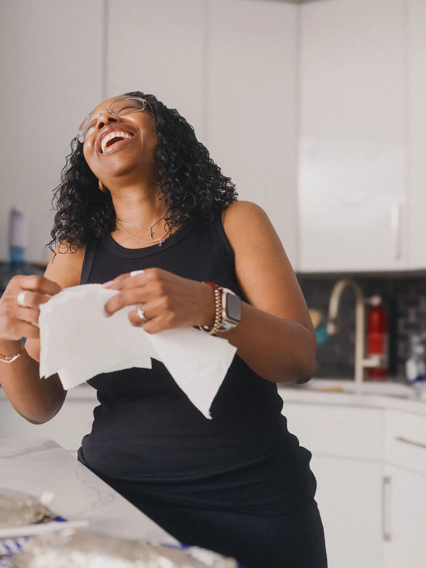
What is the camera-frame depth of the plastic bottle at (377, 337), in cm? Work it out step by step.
Edge pixels: (377, 295), (377, 380)
True span across the line of sight ≈ 35.9 cm
Span in the image = 380 - 295 = 85 px
Focal length ≈ 650 px
Depth = focal length × true span / span in the image = 650 × 35.9 / 85 = 274.5 cm
